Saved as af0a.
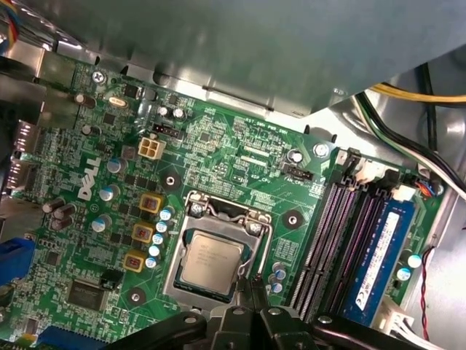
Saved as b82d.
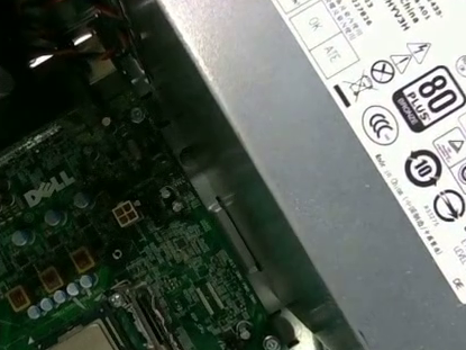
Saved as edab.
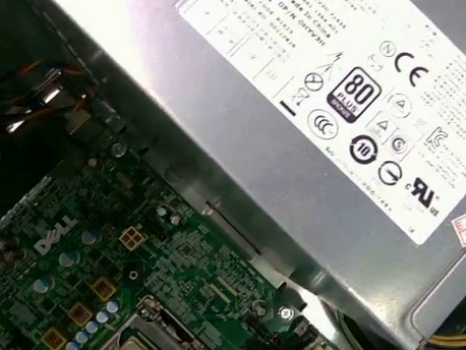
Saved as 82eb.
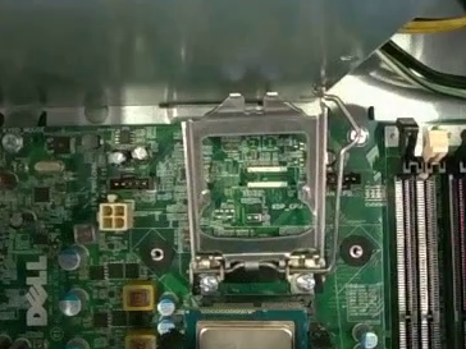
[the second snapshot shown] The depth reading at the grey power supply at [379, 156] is 3 inches.
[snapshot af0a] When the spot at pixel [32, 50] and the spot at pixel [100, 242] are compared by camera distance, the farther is the spot at pixel [100, 242].
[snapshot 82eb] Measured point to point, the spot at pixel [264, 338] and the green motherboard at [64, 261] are 3 inches apart.
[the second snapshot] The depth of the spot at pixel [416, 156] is 3 inches.
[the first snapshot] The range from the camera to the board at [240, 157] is 7 inches.
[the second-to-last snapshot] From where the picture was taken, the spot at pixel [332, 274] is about 4 inches away.
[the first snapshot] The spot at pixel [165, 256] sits 7 inches from the camera.
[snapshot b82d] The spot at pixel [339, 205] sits 3 inches from the camera.
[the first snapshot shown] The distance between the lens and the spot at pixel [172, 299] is 7 inches.
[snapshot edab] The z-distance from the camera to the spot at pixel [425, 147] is 4 inches.
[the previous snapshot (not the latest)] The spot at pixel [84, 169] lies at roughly 9 inches from the camera.
